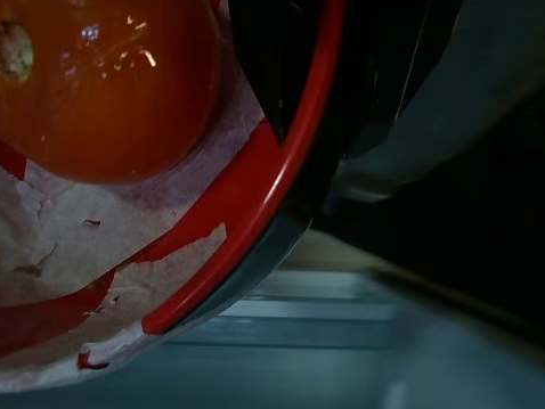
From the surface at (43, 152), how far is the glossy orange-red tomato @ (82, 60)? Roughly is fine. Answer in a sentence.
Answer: distance from the surface at (43, 152) to the glossy orange-red tomato @ (82, 60) is roughly 3 cm
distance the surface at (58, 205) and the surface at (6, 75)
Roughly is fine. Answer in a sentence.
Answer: The straight-line distance between the surface at (58, 205) and the surface at (6, 75) is 5 cm.
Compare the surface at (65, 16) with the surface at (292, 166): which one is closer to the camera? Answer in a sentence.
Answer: Of the surface at (65, 16) and the surface at (292, 166), the camera is closer to the surface at (292, 166).
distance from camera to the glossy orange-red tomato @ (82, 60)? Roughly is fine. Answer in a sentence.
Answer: The estimated depth of the glossy orange-red tomato @ (82, 60) from the camera is 9 cm.
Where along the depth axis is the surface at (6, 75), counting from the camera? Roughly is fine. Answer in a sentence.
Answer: From where the picture was taken, the surface at (6, 75) is about 10 cm away.
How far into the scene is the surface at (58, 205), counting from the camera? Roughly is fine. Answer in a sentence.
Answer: In this image, the depth of the surface at (58, 205) is roughly 14 cm.
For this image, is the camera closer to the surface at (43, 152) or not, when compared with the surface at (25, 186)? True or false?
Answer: True.
